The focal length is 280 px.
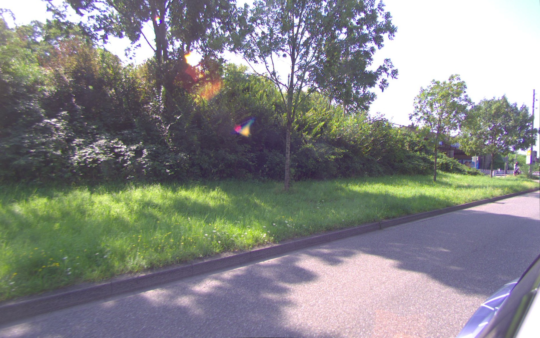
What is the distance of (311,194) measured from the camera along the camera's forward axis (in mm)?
10503

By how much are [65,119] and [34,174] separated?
3.08 meters

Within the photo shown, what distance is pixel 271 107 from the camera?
15.0 m

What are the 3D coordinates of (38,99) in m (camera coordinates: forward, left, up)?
(10.90, 8.87, 2.48)

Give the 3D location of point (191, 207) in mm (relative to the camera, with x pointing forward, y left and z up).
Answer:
(7234, 1938, -1035)

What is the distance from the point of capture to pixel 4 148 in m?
7.80

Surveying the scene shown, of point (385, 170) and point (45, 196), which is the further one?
point (385, 170)

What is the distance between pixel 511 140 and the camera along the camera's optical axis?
27.3 meters

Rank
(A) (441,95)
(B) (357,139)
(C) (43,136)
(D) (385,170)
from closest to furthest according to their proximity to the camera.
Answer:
(C) (43,136) → (B) (357,139) → (A) (441,95) → (D) (385,170)

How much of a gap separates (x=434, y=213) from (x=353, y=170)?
8.69 metres

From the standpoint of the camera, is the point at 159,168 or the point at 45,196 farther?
the point at 159,168

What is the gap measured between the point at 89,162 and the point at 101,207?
13.3 ft

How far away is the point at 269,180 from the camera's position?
12.8 meters

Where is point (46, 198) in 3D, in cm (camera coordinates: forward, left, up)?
(698, 549, -79)

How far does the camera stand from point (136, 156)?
10.4 m

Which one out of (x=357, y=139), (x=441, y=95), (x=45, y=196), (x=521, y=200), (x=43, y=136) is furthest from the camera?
(x=441, y=95)

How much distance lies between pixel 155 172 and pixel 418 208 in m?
9.20

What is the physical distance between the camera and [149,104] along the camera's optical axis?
14.4m

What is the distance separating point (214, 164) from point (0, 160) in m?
6.80

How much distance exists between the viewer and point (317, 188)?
11.6 m

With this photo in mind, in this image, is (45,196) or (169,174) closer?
(45,196)

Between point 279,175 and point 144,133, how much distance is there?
20.6ft

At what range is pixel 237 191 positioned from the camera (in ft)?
31.8
